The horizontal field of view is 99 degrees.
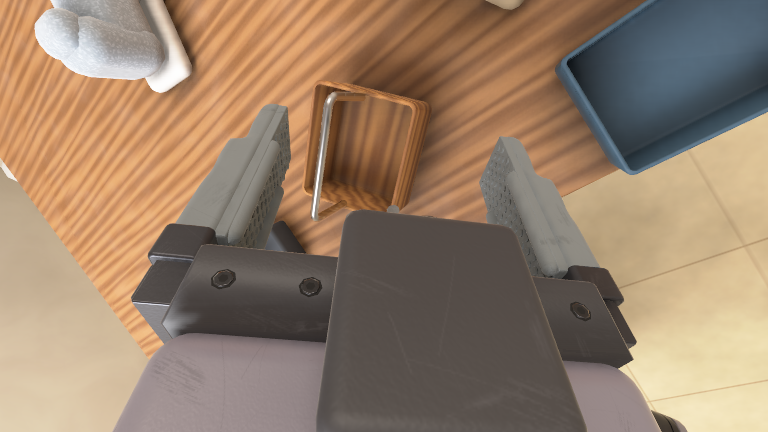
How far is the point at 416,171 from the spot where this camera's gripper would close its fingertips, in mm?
157

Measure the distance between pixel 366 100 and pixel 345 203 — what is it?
10.2cm

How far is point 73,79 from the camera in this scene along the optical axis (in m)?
0.452

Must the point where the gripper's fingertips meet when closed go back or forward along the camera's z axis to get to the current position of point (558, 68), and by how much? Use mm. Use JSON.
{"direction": "forward", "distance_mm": 72}

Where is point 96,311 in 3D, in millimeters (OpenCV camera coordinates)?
(-1651, 549, 1879)

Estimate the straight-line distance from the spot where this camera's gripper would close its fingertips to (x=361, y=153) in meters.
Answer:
0.175

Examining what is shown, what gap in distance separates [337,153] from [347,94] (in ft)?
0.368

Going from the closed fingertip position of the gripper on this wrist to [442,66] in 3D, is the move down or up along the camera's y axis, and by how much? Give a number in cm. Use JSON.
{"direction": "up", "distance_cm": 9.4}

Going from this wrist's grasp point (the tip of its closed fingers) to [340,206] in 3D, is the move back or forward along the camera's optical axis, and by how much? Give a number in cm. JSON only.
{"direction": "forward", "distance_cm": 12.3}

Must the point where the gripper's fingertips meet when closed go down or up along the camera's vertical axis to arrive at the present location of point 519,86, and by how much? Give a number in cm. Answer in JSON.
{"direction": "up", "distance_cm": 7.1}

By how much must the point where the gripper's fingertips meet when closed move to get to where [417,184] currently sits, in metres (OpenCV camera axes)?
(0.029, 0.002, 0.163)

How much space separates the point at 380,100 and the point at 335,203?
104mm

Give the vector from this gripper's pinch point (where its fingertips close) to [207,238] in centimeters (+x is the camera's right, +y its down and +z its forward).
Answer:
(-4.9, 3.8, -7.0)

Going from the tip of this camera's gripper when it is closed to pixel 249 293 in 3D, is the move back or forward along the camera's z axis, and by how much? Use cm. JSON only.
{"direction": "back", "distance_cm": 8.9}

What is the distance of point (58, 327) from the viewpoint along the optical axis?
68.03 inches

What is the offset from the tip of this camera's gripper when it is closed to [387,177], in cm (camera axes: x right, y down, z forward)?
(0.0, -0.6, 16.9)

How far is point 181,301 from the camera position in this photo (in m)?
0.063

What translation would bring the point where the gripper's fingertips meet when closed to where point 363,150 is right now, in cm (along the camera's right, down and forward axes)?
(-2.4, -3.2, 16.9)

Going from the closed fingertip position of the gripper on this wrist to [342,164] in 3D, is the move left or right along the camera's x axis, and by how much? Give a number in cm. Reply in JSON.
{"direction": "left", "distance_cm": 4.7}

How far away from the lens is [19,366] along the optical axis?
1.563 m
